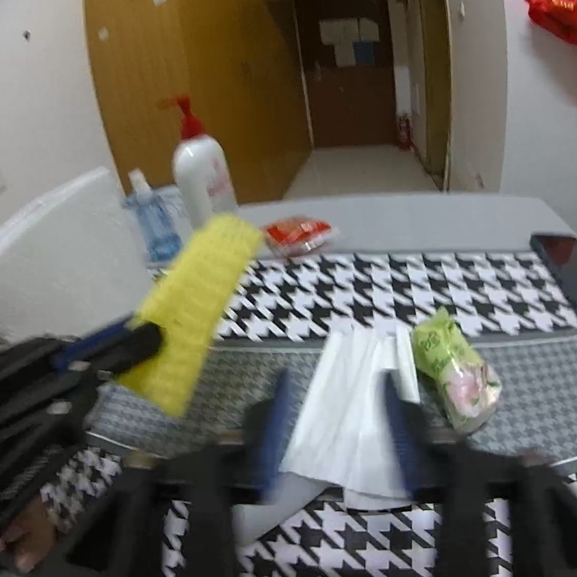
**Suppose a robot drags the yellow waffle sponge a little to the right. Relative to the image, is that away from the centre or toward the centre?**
Toward the centre.

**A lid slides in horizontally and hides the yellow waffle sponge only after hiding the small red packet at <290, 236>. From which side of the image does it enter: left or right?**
Right.

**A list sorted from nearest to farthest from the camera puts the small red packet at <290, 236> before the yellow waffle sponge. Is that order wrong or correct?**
Wrong.

